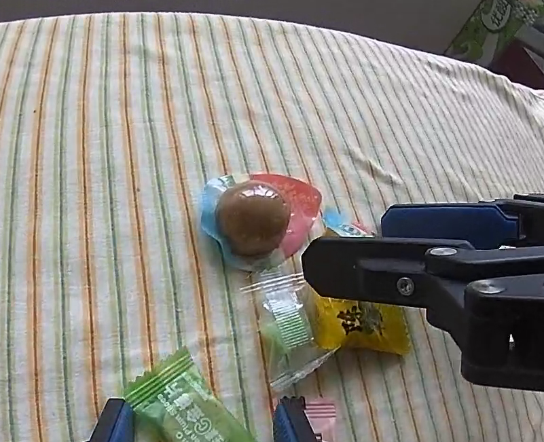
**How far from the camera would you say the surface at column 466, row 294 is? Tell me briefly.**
The surface at column 466, row 294 has a depth from the camera of 0.073m.

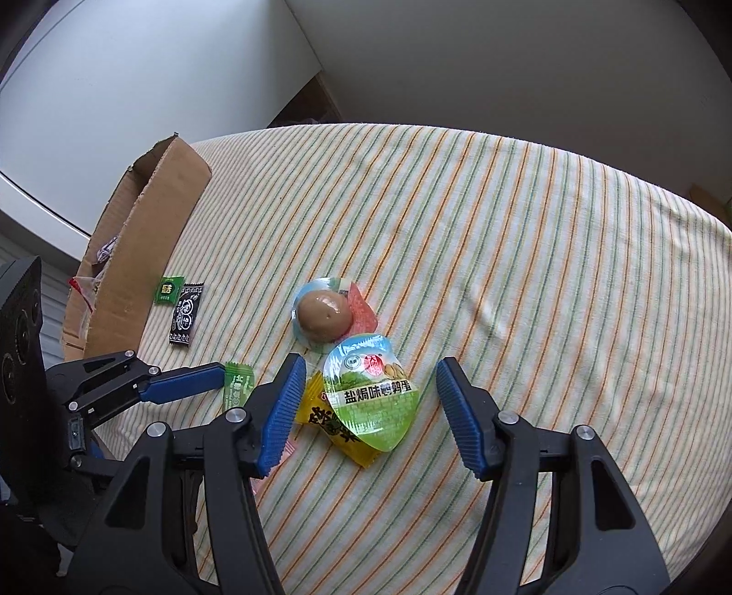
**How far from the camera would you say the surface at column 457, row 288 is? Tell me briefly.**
The surface at column 457, row 288 has a depth from the camera of 0.125m.

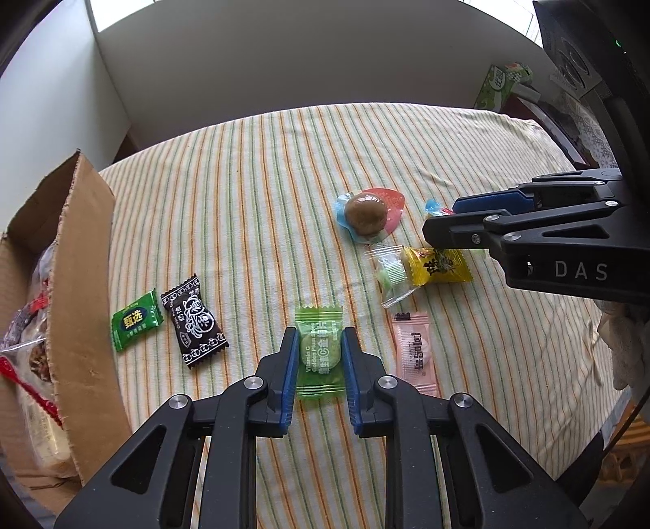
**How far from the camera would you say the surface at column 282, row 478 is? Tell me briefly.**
The surface at column 282, row 478 has a depth from the camera of 0.094m.

